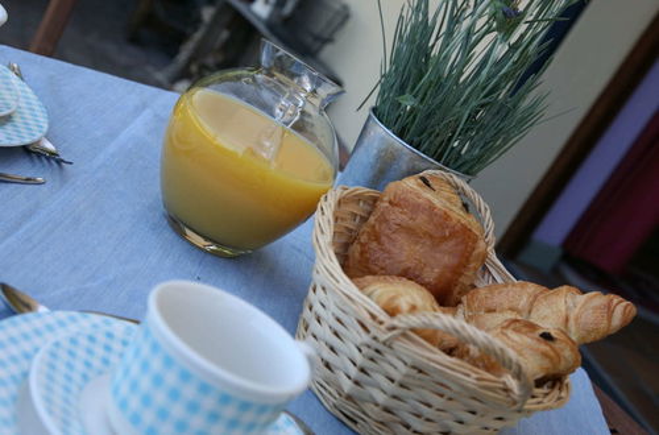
From the image, the width of the glass pitcher @ (248, 154) is estimated at 15.6 cm.
From the image, the width of the chocolate-filled pastry @ (421, 239) is estimated at 7.9 cm.
Between the woven basket rim @ (390, 320) and the galvanized metal pot @ (384, 158), the more distant from the lens is the galvanized metal pot.
Measured point to point, the chocolate-filled pastry @ (421, 239) and the glass pitcher @ (248, 154) are 14.2 cm apart.
The distance from the galvanized metal pot @ (384, 158) to the woven basket rim @ (390, 320) is 27.9 cm.
